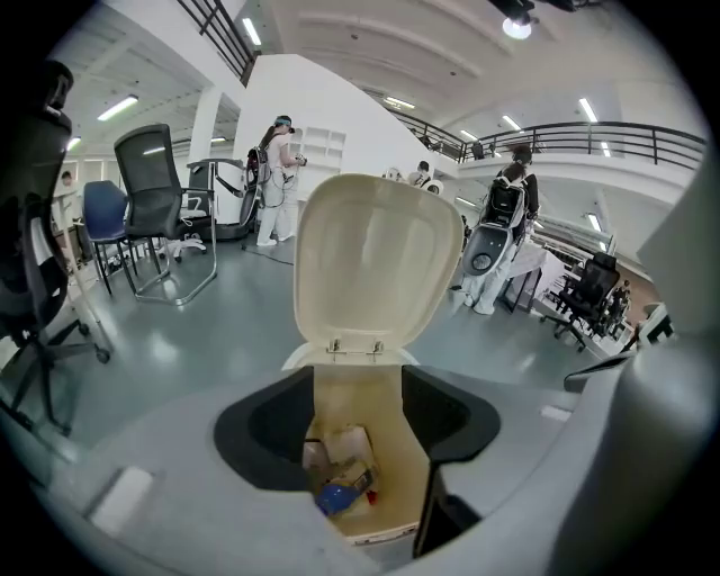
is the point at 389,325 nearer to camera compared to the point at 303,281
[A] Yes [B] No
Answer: [B] No
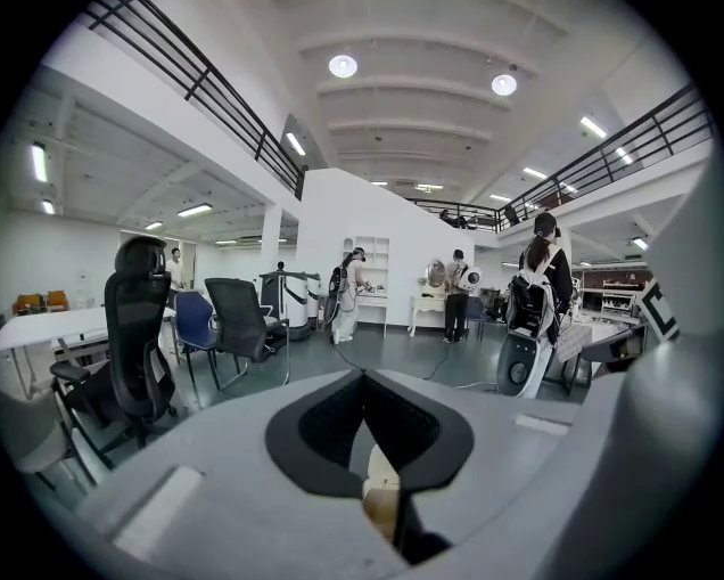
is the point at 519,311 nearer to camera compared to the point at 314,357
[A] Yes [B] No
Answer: [A] Yes
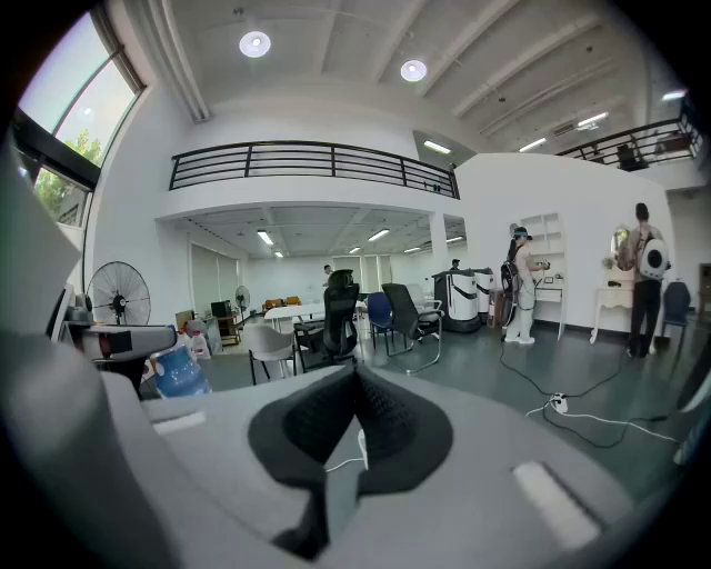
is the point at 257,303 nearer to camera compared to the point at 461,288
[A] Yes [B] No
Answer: [B] No
